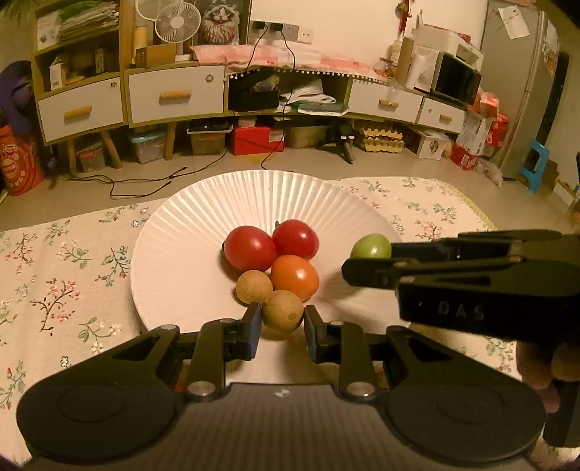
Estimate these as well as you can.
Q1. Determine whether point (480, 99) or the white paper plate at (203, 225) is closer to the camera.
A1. white paper plate at (203, 225)

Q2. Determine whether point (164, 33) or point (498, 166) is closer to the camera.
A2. point (164, 33)

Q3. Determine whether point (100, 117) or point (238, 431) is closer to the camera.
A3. point (238, 431)

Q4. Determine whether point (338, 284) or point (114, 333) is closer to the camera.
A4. point (114, 333)

